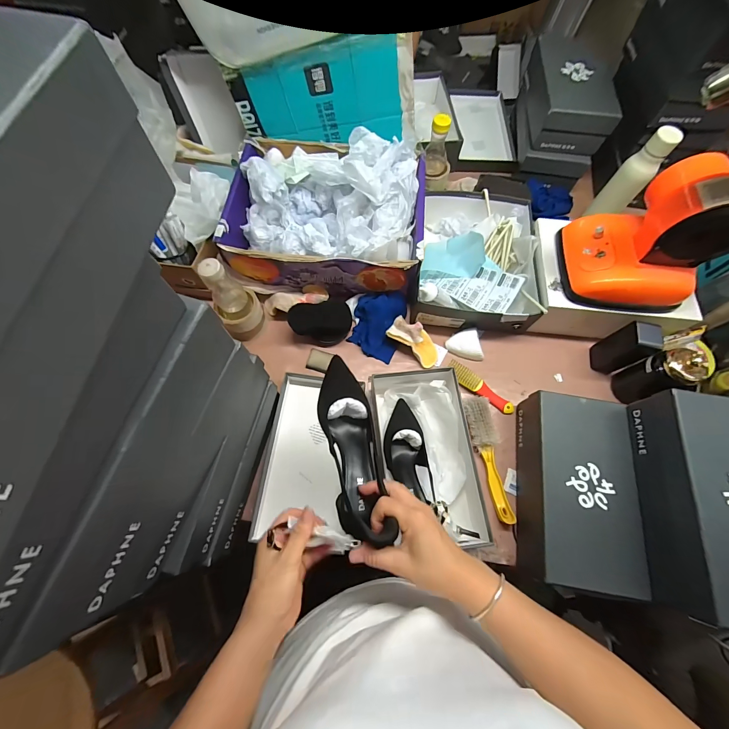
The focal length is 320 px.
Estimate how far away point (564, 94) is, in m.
0.739
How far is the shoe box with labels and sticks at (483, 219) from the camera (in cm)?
73.2
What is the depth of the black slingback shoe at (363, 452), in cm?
41.9
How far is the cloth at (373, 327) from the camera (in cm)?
70.5
